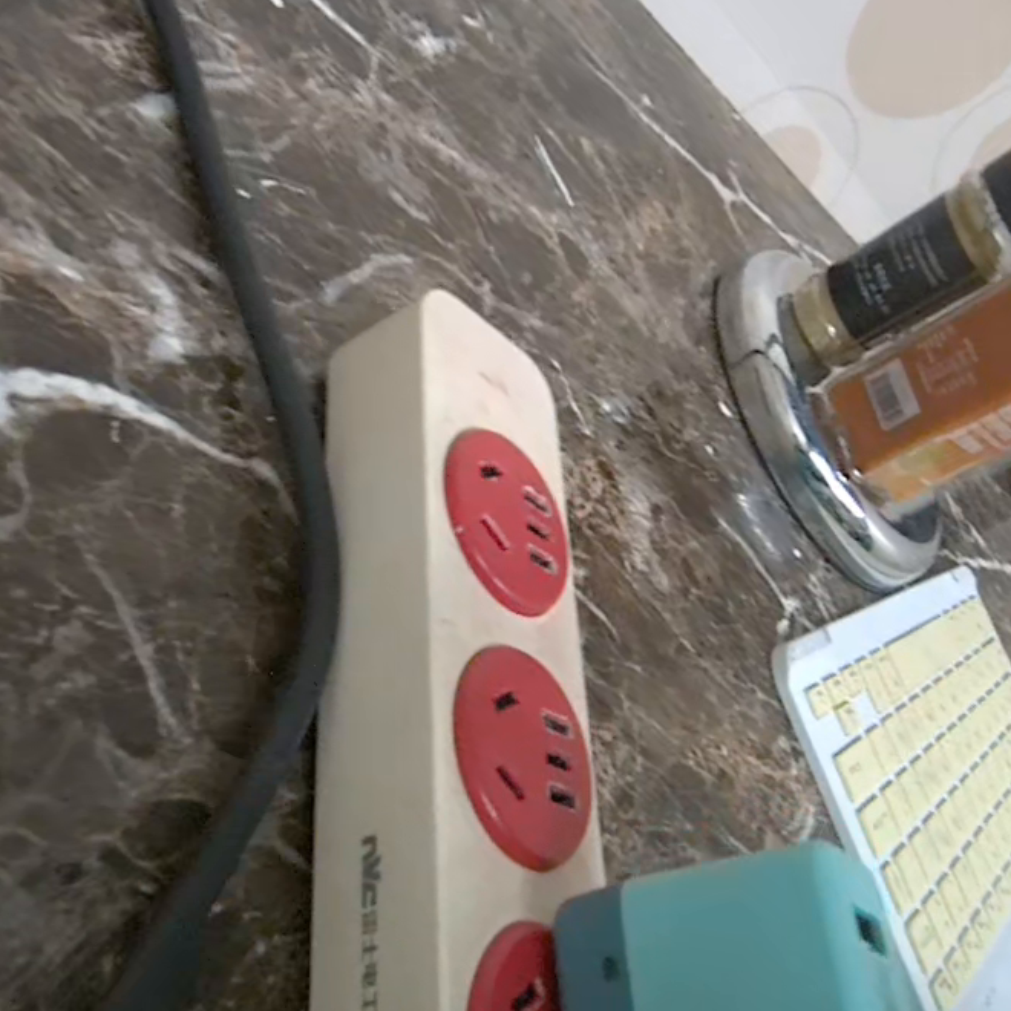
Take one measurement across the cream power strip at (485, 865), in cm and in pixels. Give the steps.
Real span ≈ 4.9 cm
Edges: (314, 861), (600, 869)
Span in the image = √((600 - 314)² + (869 - 861)²) = 286 px
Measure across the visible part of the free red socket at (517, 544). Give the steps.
Real span ≈ 3.7 cm
Edges: (462, 432), (550, 609)
Span in the image = √((550 - 462)² + (609 - 432)²) = 198 px
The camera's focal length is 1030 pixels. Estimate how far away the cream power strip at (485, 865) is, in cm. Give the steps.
Depth = focal length · real span / span in the image = 1030 · 4.9 / 286 = 17.6 cm
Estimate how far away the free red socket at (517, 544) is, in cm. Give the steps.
Depth = focal length · real span / span in the image = 1030 · 3.7 / 198 = 19.2 cm
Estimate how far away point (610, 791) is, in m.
0.245
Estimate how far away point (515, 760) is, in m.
0.174
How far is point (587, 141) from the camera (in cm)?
39.4
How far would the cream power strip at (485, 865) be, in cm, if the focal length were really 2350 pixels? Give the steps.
Depth = focal length · real span / span in the image = 2350 · 4.9 / 286 = 40.3 cm
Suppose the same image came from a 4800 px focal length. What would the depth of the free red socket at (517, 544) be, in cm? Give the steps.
Depth = focal length · real span / span in the image = 4800 · 3.7 / 198 = 89.7 cm
